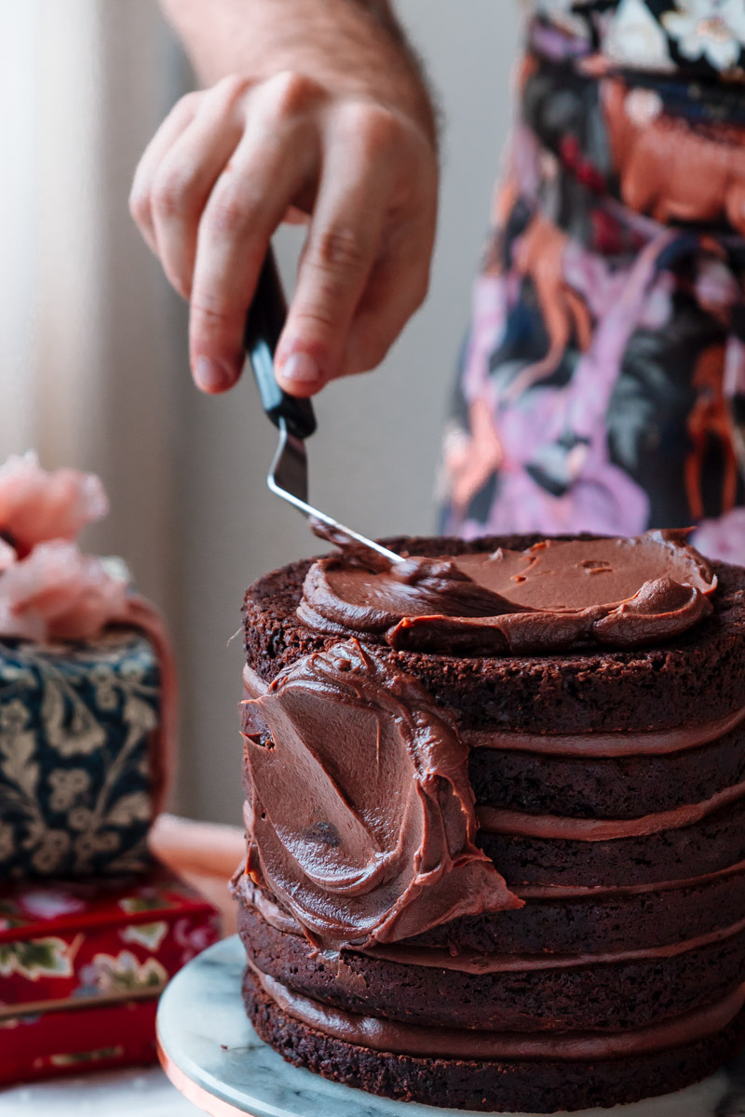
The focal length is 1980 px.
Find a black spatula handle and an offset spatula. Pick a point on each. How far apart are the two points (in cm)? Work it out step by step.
Black spatula handle: pixel (266, 348), depth ≈ 63.8 cm
Offset spatula: pixel (289, 409), depth ≈ 63.0 cm
Difference across the image ≈ 2.1 cm
Depth difference = 63.8 − 63.0 = 0.8 cm
Straight-line distance = √(difference across the image² + depth difference²) = √(2.1² + 0.8²) = 2.2 cm
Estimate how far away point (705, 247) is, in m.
0.692
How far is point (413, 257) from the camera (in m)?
0.685
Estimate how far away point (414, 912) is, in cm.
50.3
